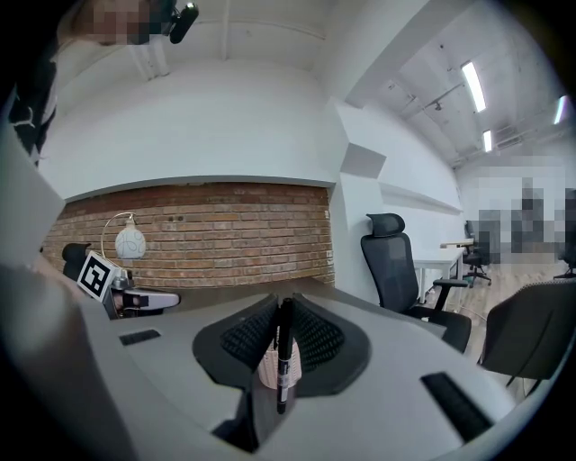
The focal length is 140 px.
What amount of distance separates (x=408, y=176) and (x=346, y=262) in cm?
153.5

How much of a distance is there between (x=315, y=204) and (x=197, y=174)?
0.85 meters

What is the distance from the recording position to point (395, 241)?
2.613 ft

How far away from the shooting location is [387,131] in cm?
141.3

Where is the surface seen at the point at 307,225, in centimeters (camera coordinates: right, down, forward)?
(14.5, -1.3, 100.0)

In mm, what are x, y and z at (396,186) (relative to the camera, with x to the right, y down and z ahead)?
(1172, -437, 1206)

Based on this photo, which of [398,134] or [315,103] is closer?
[315,103]

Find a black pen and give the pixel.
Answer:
(282,359)

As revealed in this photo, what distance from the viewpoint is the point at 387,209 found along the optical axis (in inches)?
52.65

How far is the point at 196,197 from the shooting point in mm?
810

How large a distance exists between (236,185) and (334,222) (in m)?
0.77

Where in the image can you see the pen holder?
(266,371)

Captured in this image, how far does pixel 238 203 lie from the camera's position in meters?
0.89

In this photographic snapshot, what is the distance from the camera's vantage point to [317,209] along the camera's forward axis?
1.04 m

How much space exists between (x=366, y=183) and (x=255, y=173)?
0.86 m

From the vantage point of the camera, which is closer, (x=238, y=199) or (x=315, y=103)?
(x=238, y=199)

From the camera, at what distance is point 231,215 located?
2.830ft

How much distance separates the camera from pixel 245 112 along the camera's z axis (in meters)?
0.85

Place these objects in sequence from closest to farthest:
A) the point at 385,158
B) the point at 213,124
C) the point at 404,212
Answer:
the point at 213,124, the point at 385,158, the point at 404,212
